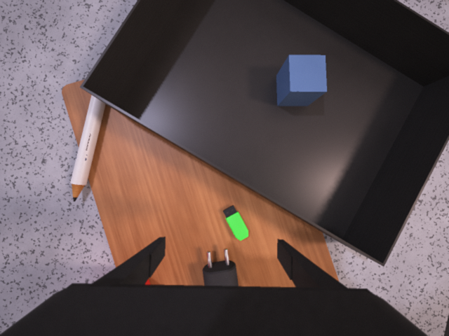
measured distance the bin near [293, 151] to the charger near [220, 272]: 15.7 cm
closer to viewer the bin near [293, 151] vs the cube near [301, 80]: the cube
the plug near [236, 223] camera depth: 20.4 cm
